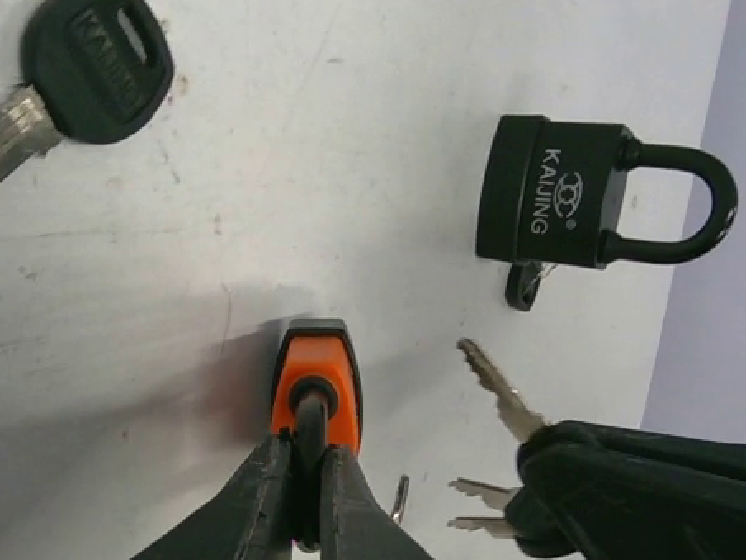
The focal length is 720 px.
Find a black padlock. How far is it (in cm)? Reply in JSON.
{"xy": [557, 162], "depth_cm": 26.5}
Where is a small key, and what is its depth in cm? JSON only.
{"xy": [96, 55], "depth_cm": 12.7}
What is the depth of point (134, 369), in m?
0.160
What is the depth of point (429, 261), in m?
0.260
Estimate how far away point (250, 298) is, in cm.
18.5
